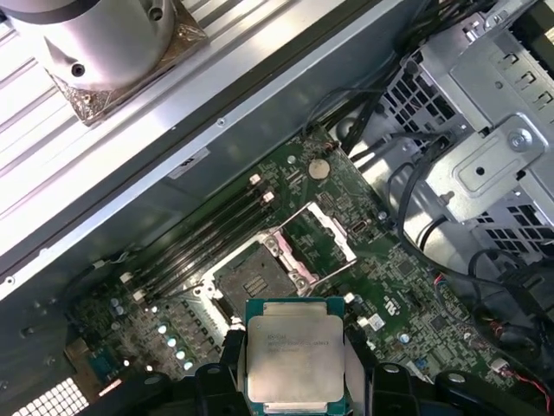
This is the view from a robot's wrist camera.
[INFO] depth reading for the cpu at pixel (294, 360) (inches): 6.0
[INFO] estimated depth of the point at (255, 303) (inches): 6.1
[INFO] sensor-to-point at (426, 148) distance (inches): 12.7
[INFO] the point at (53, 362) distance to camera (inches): 10.1
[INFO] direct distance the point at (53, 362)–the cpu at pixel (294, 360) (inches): 8.3
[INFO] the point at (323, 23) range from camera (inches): 7.2
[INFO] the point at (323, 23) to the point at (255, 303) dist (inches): 5.9
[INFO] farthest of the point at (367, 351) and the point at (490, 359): point at (490, 359)
